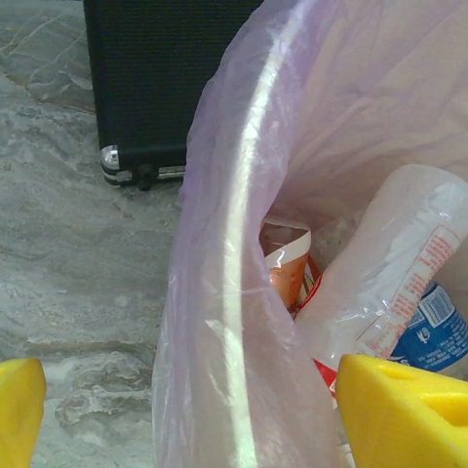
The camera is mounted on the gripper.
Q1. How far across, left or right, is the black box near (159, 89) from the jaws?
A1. 2.6 cm left.

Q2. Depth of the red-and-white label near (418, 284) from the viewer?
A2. 21.7 cm.

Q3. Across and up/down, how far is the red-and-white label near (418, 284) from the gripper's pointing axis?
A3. 13.2 cm right, 4.7 cm down.

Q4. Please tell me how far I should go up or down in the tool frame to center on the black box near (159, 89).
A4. 4.2 cm up.

